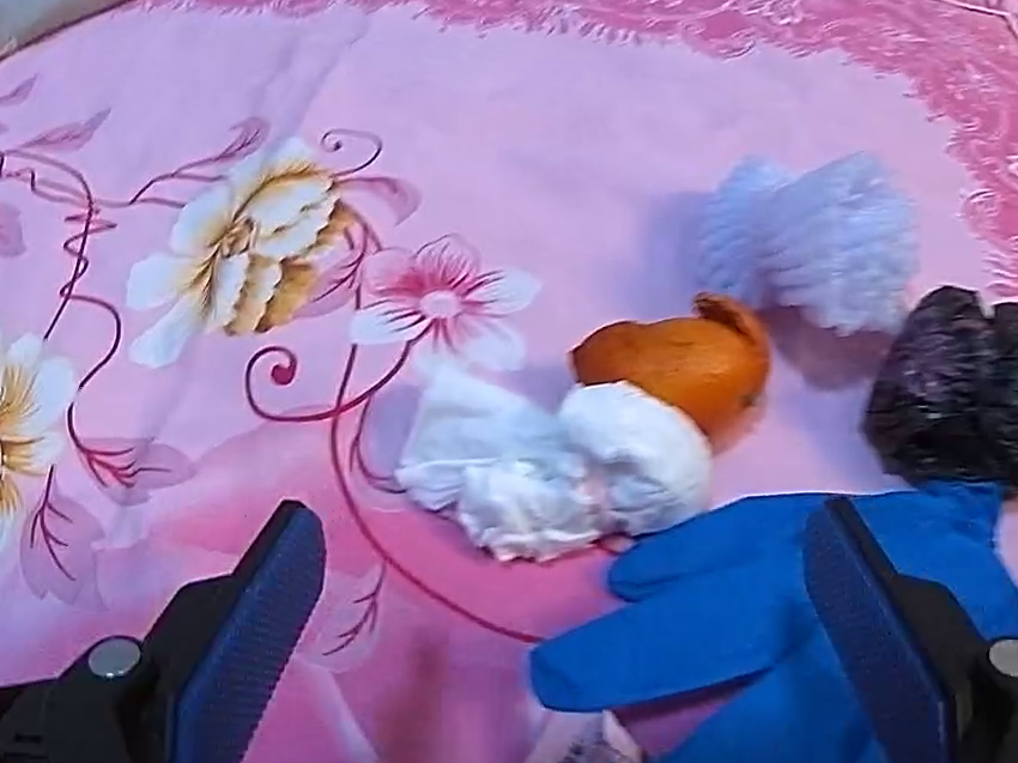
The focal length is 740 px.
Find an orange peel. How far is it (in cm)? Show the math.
Pixel: (682, 359)
Endpoints: (615, 322), (763, 393)
Size in the image = √((763 - 615)² + (393 - 322)²) = 164 px
True size ≈ 4.9 cm
Distance = focal length × true size / size in the image = 740 × 4.9 / 164 = 22.1 cm
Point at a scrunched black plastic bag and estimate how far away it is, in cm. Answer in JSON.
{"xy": [994, 393], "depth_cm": 18.9}
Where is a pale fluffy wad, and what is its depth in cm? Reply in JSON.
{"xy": [814, 237], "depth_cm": 21.9}
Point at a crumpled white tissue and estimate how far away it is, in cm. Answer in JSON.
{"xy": [567, 468], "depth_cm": 18.6}
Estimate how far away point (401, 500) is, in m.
0.201
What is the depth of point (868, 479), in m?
0.217
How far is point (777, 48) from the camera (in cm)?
37.6
